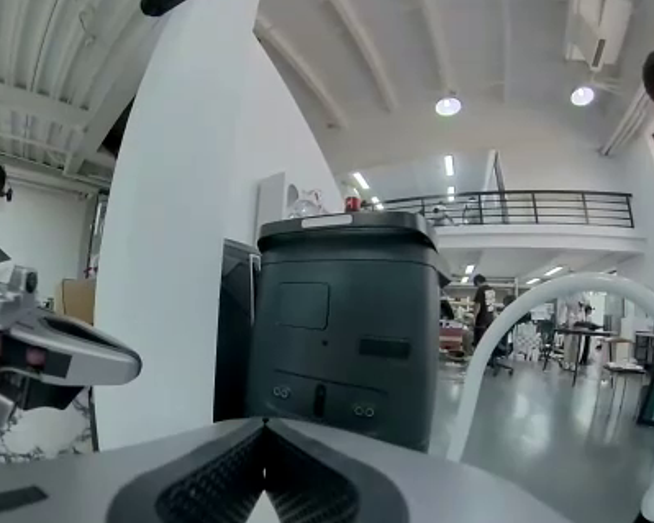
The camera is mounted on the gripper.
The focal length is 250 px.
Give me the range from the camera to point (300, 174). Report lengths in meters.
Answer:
2.671 meters
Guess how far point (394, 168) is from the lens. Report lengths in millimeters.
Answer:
5840 millimeters
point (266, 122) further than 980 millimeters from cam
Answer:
Yes
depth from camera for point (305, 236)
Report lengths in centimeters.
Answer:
66.2 centimeters
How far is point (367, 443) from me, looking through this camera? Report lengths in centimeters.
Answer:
7.8 centimeters
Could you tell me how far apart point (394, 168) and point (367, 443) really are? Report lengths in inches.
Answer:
251.4 inches
